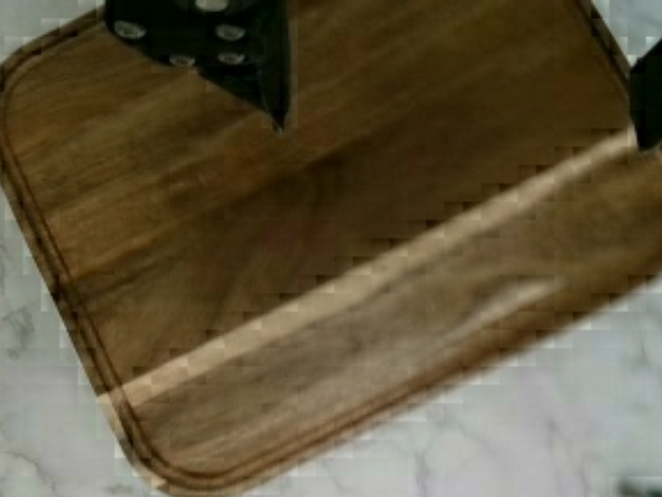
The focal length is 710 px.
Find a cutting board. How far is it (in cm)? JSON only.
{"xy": [305, 271], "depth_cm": 44.7}
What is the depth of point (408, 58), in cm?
46.3
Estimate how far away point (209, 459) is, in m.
0.435
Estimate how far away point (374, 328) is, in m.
0.444
